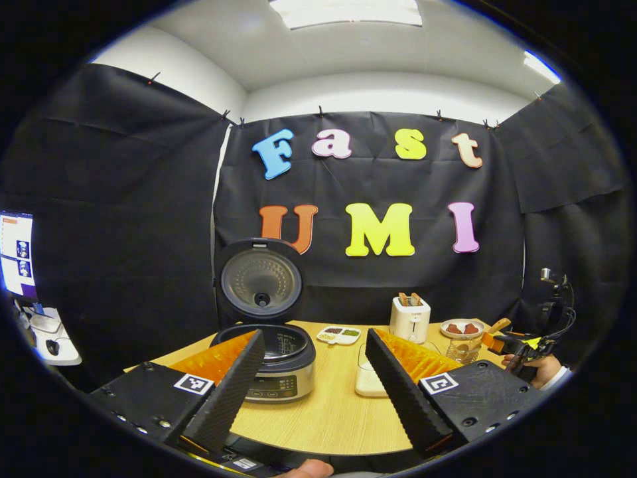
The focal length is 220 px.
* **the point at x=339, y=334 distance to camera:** 0.703 m
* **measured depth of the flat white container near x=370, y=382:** 0.341 m
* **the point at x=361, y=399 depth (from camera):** 0.314 m
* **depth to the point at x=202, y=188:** 1.029 m
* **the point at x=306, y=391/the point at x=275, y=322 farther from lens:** The point at x=275, y=322
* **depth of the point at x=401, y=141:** 0.988 m
